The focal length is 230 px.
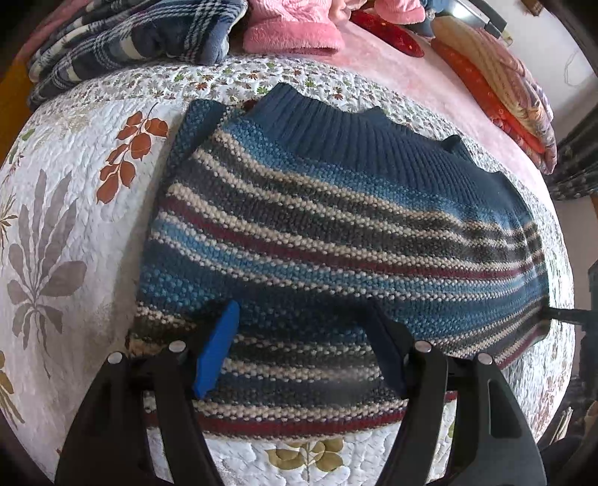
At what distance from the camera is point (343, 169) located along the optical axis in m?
0.16

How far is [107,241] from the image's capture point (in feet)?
0.41

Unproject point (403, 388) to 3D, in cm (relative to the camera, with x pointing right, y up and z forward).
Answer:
(3.7, -5.1, 6.4)

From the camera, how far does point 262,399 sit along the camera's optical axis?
10.1cm

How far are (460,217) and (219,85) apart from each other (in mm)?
276

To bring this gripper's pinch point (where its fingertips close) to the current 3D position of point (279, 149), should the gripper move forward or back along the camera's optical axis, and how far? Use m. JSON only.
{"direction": "forward", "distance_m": 0.026}

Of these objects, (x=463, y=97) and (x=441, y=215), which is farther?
(x=463, y=97)

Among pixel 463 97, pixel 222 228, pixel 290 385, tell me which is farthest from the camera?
pixel 463 97

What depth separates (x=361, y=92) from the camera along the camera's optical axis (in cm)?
24.6

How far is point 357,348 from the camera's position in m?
0.12

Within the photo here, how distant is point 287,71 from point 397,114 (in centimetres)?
15.3

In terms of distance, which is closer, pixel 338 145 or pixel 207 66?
pixel 338 145

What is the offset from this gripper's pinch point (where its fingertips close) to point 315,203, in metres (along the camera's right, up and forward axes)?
(0.010, 0.062, 0.016)

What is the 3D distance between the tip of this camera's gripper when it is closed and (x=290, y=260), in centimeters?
2.7

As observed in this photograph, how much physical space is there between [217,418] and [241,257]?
93mm

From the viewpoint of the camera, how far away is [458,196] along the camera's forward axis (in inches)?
7.06

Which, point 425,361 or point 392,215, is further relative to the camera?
point 392,215

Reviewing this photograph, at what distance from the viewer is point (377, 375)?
11.6cm

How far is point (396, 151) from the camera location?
183 millimetres

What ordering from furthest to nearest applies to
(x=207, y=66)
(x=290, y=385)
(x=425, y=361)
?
(x=207, y=66), (x=290, y=385), (x=425, y=361)

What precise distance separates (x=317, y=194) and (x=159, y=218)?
0.10 metres

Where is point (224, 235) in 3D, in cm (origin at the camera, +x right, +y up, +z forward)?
(-4.3, 0.6, 12.7)

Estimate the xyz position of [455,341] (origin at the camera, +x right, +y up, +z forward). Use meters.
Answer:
(0.110, -0.068, 0.126)

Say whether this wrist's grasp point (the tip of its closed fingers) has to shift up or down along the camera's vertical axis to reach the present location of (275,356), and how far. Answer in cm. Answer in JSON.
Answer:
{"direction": "down", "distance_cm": 2.4}

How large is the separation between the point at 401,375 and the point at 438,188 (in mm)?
171

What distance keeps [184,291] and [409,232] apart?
151 millimetres

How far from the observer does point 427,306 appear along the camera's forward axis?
13.1cm
